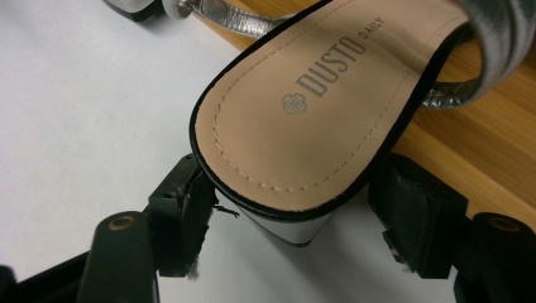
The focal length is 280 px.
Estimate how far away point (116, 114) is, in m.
0.151
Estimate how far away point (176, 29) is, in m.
0.163
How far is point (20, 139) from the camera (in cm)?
15.2
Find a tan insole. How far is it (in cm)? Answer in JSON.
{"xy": [298, 114], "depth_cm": 7.5}
